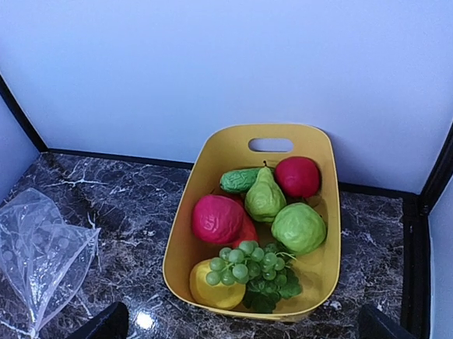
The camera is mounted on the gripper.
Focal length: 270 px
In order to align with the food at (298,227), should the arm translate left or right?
right
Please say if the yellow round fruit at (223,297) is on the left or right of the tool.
left
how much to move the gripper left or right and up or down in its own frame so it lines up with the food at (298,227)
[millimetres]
76 millimetres to the right / 117 millimetres down
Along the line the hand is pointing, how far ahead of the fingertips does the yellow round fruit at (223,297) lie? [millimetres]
167 millimetres
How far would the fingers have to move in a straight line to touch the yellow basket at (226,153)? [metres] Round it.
0.40 metres
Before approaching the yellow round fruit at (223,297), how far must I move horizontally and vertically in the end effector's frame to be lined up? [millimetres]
24 millimetres to the left / 178 millimetres down
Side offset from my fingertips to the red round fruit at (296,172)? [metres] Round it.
0.09 metres to the right
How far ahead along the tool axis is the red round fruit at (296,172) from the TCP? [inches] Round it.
13 inches
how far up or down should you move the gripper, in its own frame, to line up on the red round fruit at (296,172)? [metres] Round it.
0.08 metres down
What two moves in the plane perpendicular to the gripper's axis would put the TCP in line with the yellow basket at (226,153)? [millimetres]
30 millimetres to the left / 63 millimetres down
